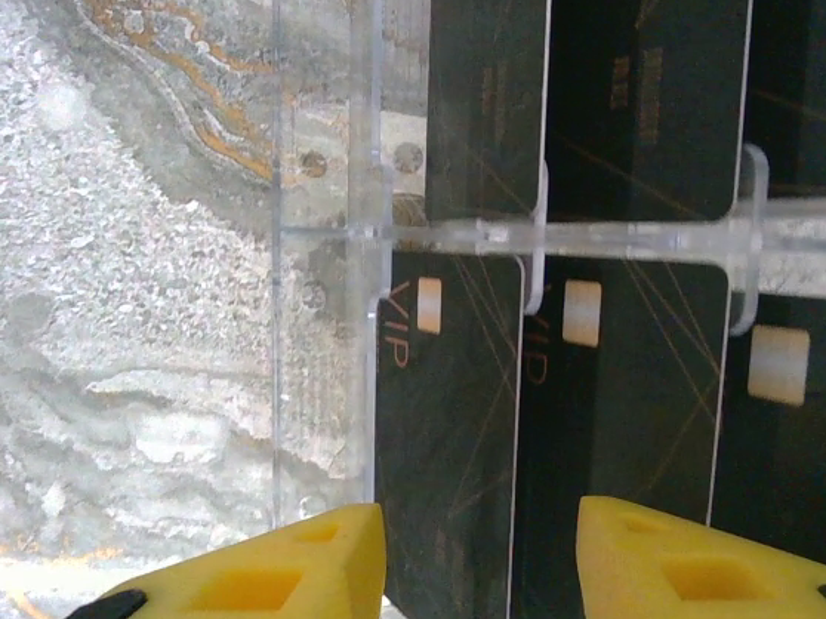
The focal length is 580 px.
With 12 o'clock as straight ahead, which is closer to the direction of the black credit card @ x=649, y=30 for a viewer in front of the camera looking back at it: 9 o'clock or 3 o'clock? 9 o'clock
Would a gripper entering from the right border of the photo reach the black credit card @ x=649, y=30 sooner than one entering from the left border? yes
